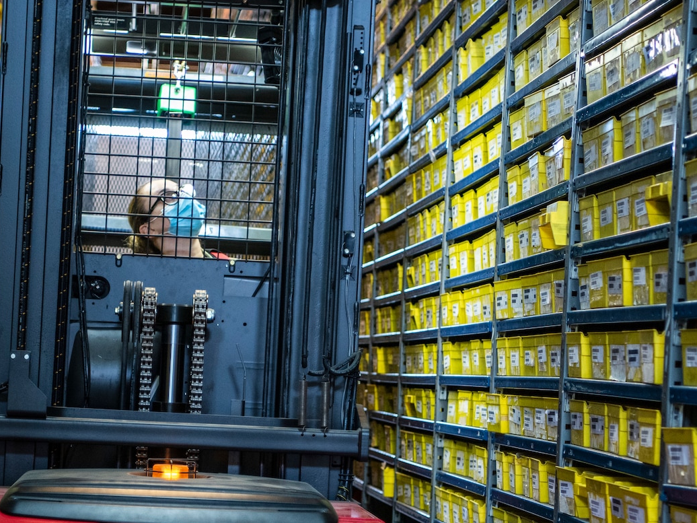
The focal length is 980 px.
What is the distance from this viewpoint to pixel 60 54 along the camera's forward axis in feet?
10.9

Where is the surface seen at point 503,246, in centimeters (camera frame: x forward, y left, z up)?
(479, -74, 7)

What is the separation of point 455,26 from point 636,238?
103 inches

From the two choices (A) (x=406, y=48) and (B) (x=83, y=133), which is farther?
(A) (x=406, y=48)

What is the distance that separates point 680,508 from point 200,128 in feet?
7.13

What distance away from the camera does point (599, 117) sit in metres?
3.91

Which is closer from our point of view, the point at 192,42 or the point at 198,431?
the point at 198,431

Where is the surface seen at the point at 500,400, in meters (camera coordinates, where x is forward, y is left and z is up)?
(4.66, -0.71, -0.66)

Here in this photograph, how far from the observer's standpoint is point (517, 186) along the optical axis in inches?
183

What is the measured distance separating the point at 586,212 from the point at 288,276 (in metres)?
1.28

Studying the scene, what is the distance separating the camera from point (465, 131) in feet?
17.7

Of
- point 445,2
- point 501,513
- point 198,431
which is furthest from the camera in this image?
point 445,2

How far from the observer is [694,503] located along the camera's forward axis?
296cm

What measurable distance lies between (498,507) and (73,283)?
2.35 metres

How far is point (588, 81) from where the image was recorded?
400cm

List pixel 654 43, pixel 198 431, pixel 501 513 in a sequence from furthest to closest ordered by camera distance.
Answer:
pixel 501 513 > pixel 654 43 > pixel 198 431

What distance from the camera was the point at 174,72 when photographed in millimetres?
3867

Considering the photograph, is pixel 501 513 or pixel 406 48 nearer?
pixel 501 513

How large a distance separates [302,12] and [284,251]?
0.85m

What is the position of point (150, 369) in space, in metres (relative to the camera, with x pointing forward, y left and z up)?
(3.38, 0.69, -0.38)

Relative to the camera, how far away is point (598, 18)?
13.1 ft

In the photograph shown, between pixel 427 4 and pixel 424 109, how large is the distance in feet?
2.15

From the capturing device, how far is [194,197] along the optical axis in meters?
3.65
